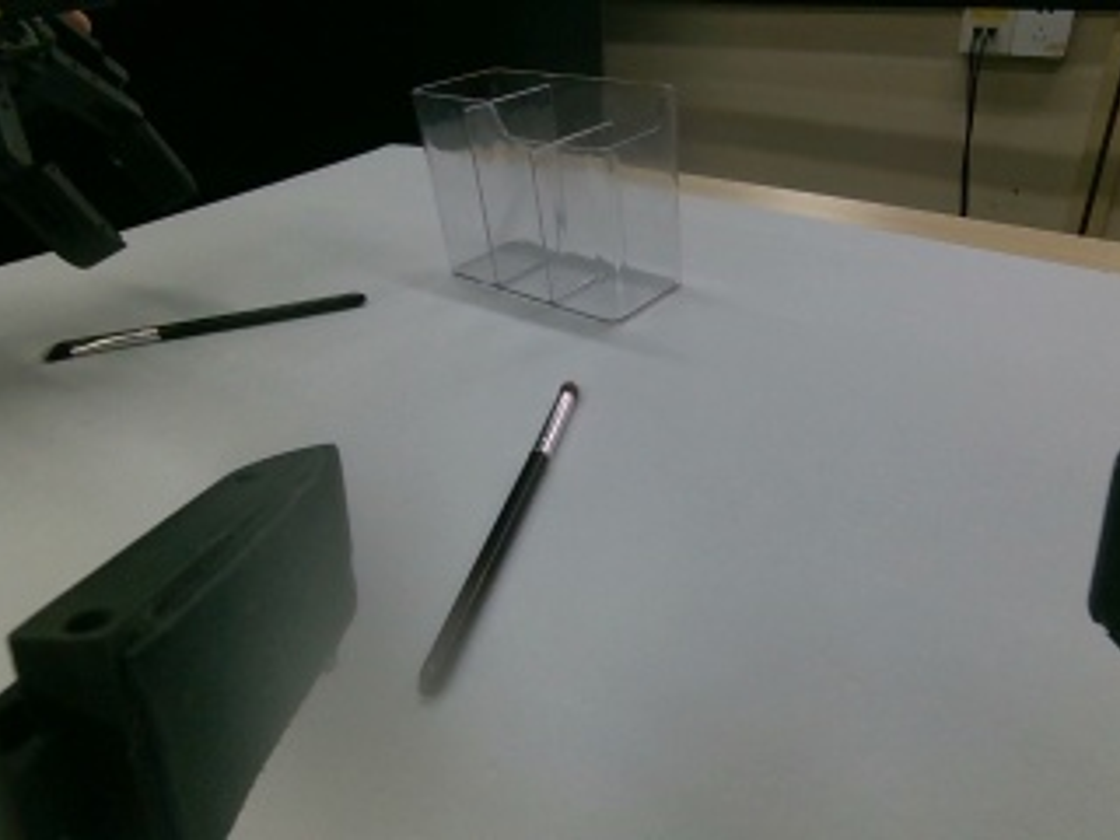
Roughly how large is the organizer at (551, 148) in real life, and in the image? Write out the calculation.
Actual size ≈ 12.0 cm
Edges: (546, 75), (546, 302)
Size in the image = 302 - 75 = 227 px
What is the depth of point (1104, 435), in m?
0.278
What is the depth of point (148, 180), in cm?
39.7
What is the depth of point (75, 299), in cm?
44.2
